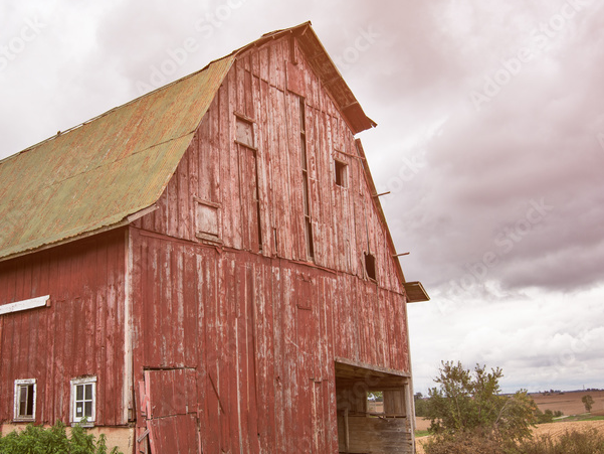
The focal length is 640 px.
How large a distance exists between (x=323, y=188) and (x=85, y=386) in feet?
29.3

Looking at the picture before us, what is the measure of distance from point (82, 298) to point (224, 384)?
136 inches

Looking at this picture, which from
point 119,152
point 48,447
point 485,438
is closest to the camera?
point 48,447

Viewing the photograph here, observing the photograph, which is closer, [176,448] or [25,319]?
[176,448]

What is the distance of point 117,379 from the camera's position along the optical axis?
11.7 meters

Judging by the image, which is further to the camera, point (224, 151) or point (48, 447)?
point (224, 151)

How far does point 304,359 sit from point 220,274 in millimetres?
3433

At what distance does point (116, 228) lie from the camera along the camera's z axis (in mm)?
11733

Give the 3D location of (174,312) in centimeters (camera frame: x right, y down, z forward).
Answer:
(-258, 172, 1264)

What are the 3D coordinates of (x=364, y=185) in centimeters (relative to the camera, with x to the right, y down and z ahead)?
(195, -131, 2048)

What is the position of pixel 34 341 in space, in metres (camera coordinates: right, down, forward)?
(-5.84, 2.50, 13.42)

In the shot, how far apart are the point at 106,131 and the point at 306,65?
6.22 meters

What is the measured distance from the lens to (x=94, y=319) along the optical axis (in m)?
12.4

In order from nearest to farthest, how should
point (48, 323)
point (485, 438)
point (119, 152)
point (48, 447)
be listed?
point (48, 447) < point (48, 323) < point (119, 152) < point (485, 438)

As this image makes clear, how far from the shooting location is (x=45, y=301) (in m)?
13.4

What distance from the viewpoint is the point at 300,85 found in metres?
18.7

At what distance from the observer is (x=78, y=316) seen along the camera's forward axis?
12718 millimetres

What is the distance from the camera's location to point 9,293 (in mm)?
14253

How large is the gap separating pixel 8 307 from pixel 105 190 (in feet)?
11.4

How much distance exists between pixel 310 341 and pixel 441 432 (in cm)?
1853

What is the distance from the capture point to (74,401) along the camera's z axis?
12.3 meters

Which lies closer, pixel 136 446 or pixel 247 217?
pixel 136 446

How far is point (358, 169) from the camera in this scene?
20.4 meters
